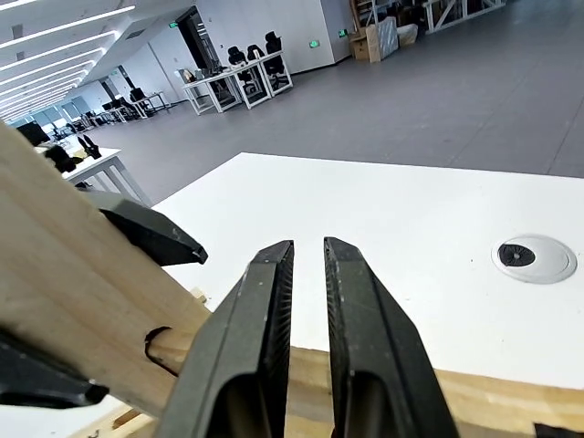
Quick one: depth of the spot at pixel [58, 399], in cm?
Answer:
6.9
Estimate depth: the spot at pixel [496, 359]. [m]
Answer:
0.185
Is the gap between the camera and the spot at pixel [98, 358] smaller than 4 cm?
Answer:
no
